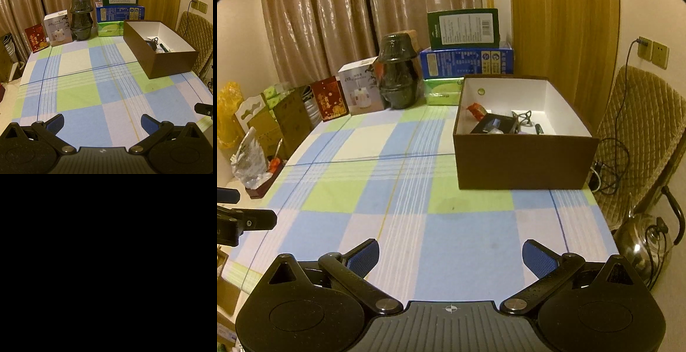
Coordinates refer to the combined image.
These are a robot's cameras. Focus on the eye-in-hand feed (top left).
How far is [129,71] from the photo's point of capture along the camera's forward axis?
1.524 ft

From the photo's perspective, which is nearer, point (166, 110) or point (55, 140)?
point (55, 140)

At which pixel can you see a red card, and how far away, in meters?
(36,38), 0.537 meters

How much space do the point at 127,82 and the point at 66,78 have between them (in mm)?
236

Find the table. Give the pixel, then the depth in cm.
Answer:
(78, 91), 40.6 cm

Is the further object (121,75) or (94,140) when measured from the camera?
(121,75)

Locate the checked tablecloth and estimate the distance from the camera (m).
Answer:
[89, 88], 0.412 m

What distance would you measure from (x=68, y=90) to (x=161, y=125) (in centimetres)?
36.8

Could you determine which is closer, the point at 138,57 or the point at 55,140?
the point at 55,140

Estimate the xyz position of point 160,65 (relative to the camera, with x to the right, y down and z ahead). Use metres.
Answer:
(0.189, -0.076, 0.380)

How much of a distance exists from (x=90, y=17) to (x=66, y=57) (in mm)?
271

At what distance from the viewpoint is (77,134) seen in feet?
0.987

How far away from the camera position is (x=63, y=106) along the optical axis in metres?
0.363

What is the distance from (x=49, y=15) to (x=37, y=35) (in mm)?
133

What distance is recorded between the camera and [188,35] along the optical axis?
2.468 ft

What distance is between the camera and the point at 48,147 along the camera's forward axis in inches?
2.24

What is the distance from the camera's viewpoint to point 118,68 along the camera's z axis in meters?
0.478

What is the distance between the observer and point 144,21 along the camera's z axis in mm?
572

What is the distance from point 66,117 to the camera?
0.337 metres

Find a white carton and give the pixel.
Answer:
(58, 29)

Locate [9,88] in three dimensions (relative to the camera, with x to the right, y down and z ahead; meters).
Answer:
(-0.854, 0.011, 0.785)
